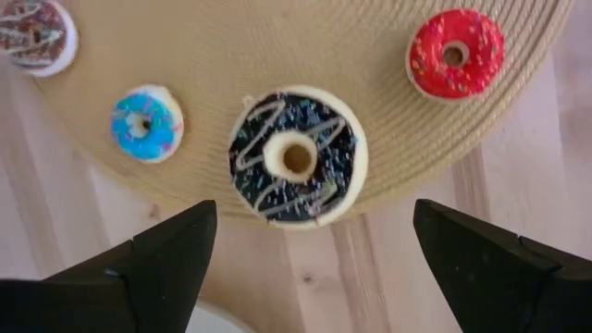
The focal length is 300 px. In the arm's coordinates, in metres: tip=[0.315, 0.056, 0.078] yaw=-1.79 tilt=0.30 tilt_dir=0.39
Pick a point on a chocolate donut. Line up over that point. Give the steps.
Chocolate donut: pixel (296, 157)
Spot straight below the gripper: (332, 188)
Gap right in the picture: about -0.022 m
Gap up in the picture: about 0.016 m
Picture right, in the arm's axes = (cos(yaw), sin(yaw)) = (cos(-1.79), sin(-1.79)) = (-0.217, -0.976)
Picture up, in the arm's axes = (-sin(yaw), cos(yaw)) = (0.976, -0.217)
Move = gap right * picture right + gap up * picture up = -0.022 * (-0.217, -0.976) + 0.016 * (0.976, -0.217) = (0.020, 0.018) m
Target = tip + move = (0.315, 0.056) + (0.020, 0.018) = (0.335, 0.074) m
Length of the move = sqrt(0.020^2 + 0.018^2) = 0.027 m
Lined up already (within 0.02 m)? 0.027 >= 0.02, so no
